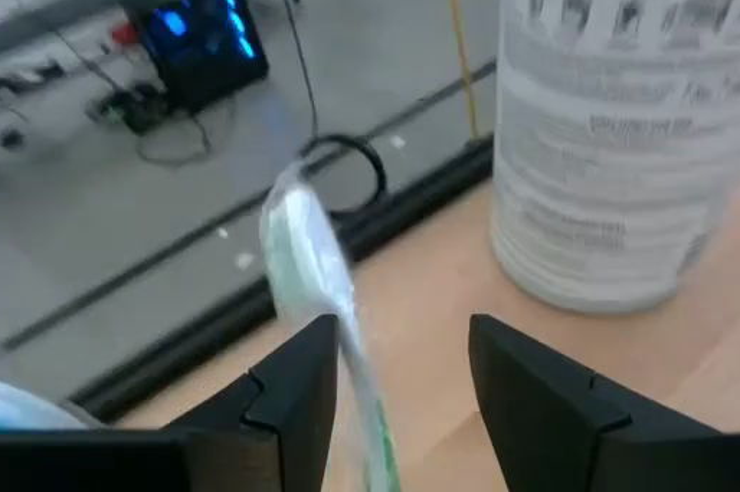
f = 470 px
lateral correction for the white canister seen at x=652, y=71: right by 7.7 cm
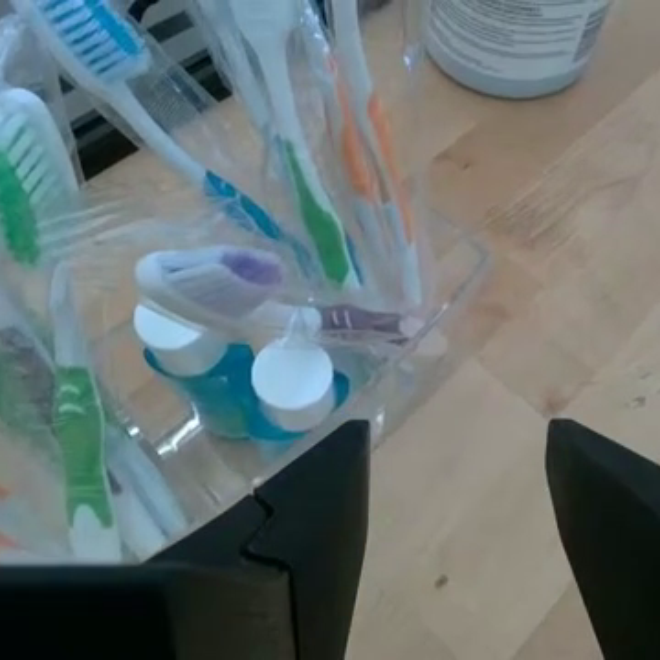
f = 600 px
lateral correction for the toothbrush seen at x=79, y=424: left by 9.1 cm
